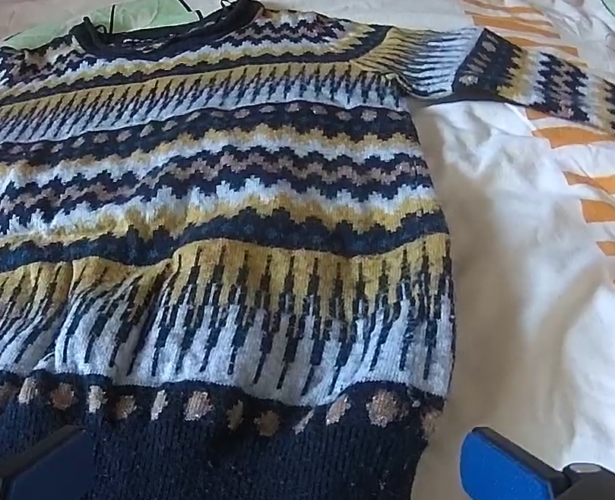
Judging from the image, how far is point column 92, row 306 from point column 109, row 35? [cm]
Approx. 38 centimetres
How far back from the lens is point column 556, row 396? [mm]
Approx. 214 millimetres
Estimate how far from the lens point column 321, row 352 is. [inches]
Approx. 9 inches
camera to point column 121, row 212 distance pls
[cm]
Approx. 29 centimetres
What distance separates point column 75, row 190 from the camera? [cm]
Approx. 32 centimetres
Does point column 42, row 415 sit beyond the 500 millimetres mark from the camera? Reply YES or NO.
NO
